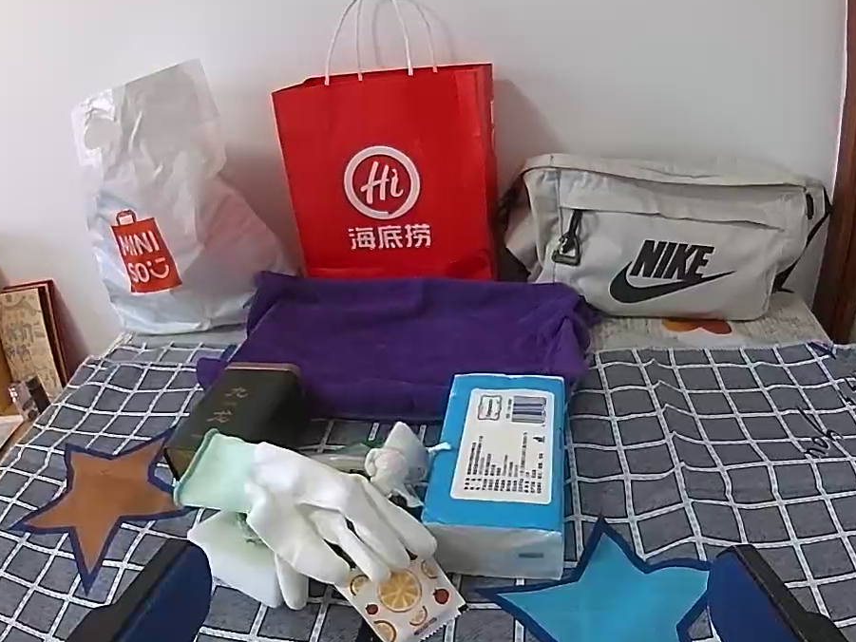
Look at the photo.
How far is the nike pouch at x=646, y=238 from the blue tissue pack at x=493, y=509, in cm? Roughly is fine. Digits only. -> 38
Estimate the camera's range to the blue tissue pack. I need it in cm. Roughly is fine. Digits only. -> 36
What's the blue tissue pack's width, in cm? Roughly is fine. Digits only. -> 9
